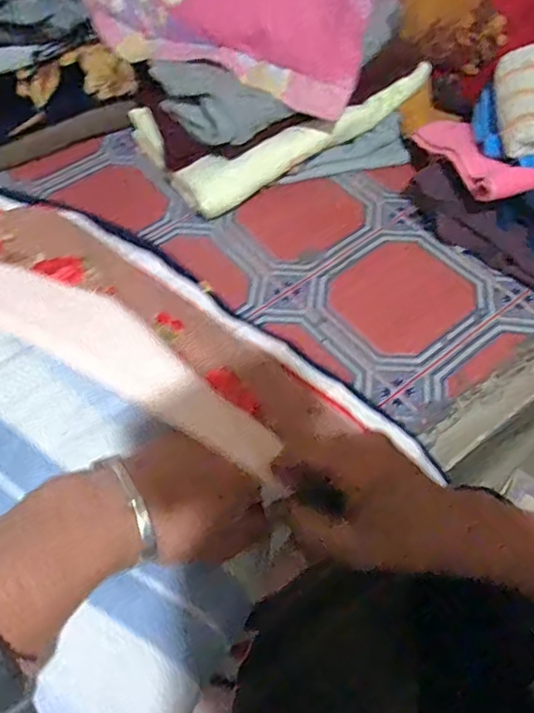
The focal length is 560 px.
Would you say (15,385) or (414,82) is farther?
(414,82)

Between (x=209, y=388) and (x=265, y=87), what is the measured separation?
1.316 ft

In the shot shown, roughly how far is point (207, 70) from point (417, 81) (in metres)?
0.255

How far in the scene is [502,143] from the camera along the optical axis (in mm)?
544

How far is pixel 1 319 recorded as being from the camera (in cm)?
43.8

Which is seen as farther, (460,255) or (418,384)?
(460,255)

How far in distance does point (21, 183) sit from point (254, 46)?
0.342 meters

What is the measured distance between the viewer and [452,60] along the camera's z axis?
2.108 feet

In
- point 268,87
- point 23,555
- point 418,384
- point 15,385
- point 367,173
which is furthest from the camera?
point 367,173

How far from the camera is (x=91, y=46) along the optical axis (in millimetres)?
701

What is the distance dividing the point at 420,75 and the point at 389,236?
0.755 feet

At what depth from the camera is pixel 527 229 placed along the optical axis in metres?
0.540

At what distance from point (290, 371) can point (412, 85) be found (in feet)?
1.445

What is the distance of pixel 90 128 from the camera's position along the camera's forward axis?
2.440 ft

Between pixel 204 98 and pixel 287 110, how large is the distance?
3.56 inches

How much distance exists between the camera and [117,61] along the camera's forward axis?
0.710 m

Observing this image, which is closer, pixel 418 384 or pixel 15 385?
pixel 15 385

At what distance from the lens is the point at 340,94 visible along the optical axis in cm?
61.5

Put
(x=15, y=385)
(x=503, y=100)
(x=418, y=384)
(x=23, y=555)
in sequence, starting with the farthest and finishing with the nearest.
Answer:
(x=503, y=100) > (x=418, y=384) > (x=15, y=385) > (x=23, y=555)

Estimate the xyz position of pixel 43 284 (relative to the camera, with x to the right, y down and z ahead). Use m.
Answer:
(-0.172, -0.055, 0.461)

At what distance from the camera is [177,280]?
53.8 cm

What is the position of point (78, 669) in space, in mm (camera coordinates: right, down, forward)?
(-95, 159, 288)

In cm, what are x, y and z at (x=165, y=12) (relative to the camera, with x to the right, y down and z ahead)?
(-11.2, -39.1, 67.3)
